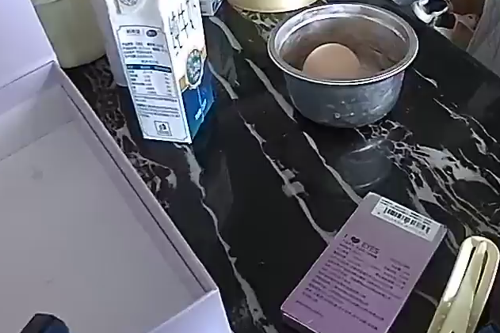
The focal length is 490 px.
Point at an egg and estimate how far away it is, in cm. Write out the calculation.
Position in the image: (341, 62)
Edges: (303, 61), (360, 61)
Size in the image = 360 - 303 = 57 px
True size ≈ 3.9 cm
Distance = focal length × true size / size in the image = 490 × 3.9 / 57 = 33.5 cm
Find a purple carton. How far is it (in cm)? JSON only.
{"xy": [364, 274], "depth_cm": 23.8}
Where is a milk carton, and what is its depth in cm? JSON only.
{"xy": [163, 54], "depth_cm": 27.6}
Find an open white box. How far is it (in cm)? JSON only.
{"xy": [16, 243], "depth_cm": 27.7}
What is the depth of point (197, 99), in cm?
32.4
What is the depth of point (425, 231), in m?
0.251
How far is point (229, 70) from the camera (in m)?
0.385
